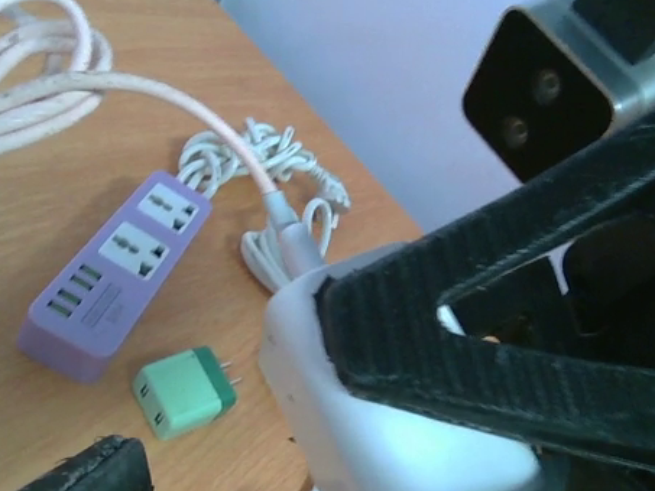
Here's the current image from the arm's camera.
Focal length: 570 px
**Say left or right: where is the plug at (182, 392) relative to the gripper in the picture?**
left

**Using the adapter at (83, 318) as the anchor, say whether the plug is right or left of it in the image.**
right

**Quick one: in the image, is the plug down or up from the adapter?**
down

